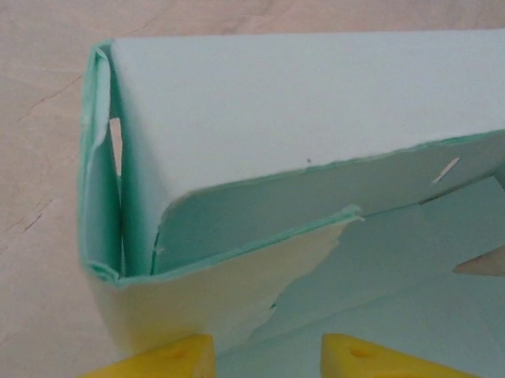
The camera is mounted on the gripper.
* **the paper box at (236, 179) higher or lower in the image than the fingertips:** higher
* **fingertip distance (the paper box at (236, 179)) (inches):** 2.2
